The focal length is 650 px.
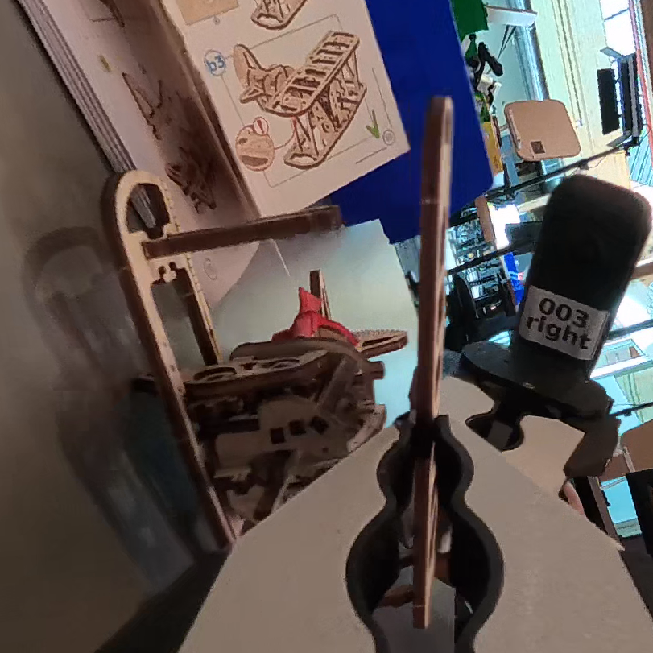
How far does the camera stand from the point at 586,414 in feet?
0.87

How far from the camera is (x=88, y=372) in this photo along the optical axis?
0.16 m

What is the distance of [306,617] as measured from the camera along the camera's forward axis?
79 millimetres

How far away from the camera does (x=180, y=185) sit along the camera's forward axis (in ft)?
0.72

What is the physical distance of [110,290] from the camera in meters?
0.18

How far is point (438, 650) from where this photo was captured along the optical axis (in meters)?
0.33

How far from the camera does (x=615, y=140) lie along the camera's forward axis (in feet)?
8.95

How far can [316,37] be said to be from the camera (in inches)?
11.96

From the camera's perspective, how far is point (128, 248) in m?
0.15
